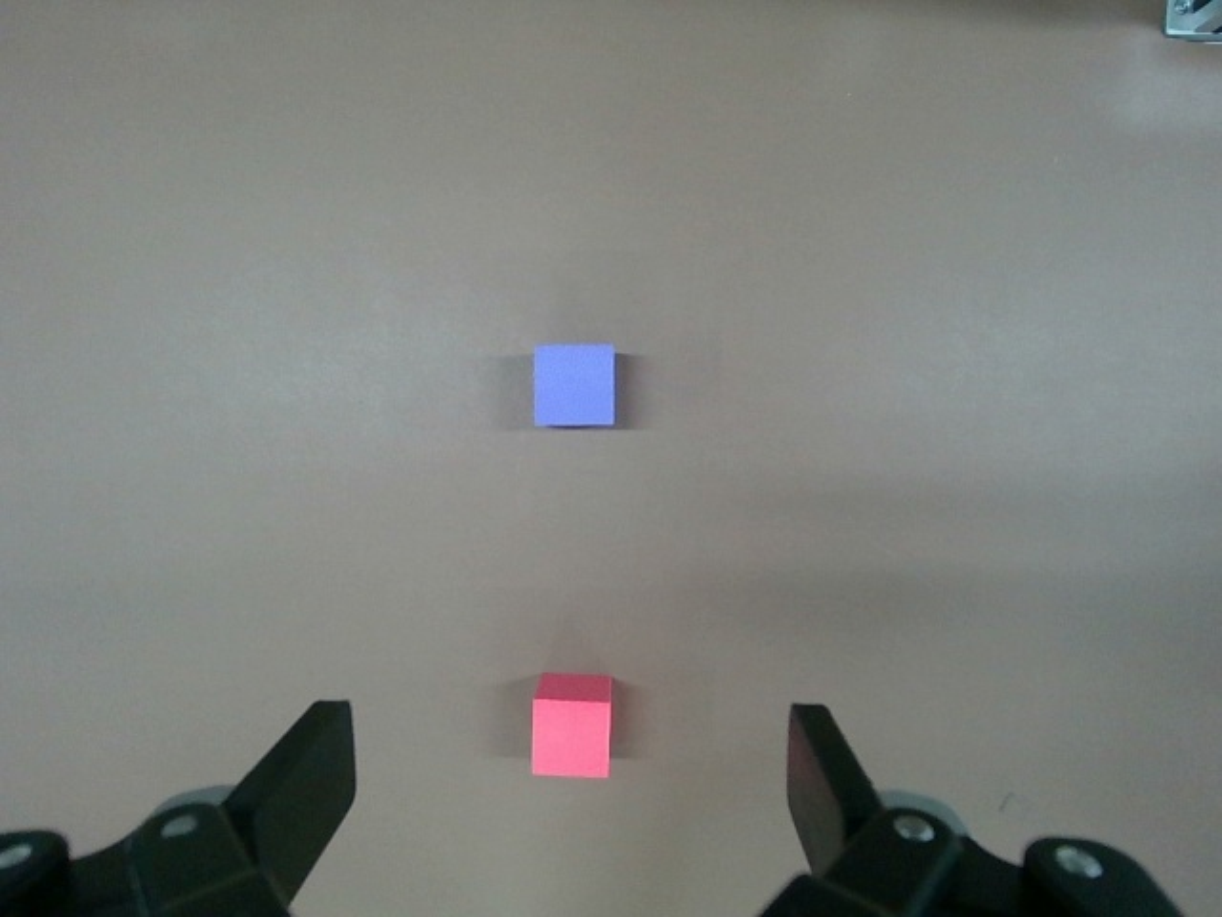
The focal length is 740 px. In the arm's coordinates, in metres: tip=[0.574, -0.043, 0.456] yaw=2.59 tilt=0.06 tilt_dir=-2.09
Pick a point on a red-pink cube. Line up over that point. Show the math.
Red-pink cube: at (569, 725)
Going straight down, the gripper lands at: (607, 526)
Offset right in the picture ~ -0.032 m
Offset up in the picture ~ -0.151 m
Picture right, in the arm's axes = (cos(yaw), sin(yaw)) = (cos(2.59), sin(2.59)) = (-0.852, 0.524)
Picture up, in the arm's axes = (-sin(yaw), cos(yaw)) = (-0.524, -0.852)
Move = offset right * picture right + offset up * picture up = -0.032 * (-0.852, 0.524) + (-0.151) * (-0.524, -0.852) = (0.106, 0.112) m
Goal = tip + move = (0.574, -0.043) + (0.106, 0.112) = (0.680, 0.069) m
Distance to move = sqrt(0.106**2 + 0.112**2) = 0.154 m
Lined up before the move (within 0.02 m)? 0.154 >= 0.02, so no
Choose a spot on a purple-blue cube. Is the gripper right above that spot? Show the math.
Purple-blue cube: at (575, 373)
Going straight down, the gripper lands at: (607, 526)
Offset right in the picture ~ -0.022 m
Offset up in the picture ~ 0.123 m
Picture right, in the arm's axes = (cos(yaw), sin(yaw)) = (cos(2.59), sin(2.59)) = (-0.852, 0.524)
Picture up, in the arm's axes = (-sin(yaw), cos(yaw)) = (-0.524, -0.852)
Move = offset right * picture right + offset up * picture up = -0.022 * (-0.852, 0.524) + 0.123 * (-0.524, -0.852) = (-0.046, -0.116) m
Goal = tip + move = (0.574, -0.043) + (-0.046, -0.116) = (0.528, -0.159) m
Distance to move = sqrt((-0.046)**2 + (-0.116)**2) = 0.125 m
Lined up (within 0.02 m)? 0.125 >= 0.02, so no
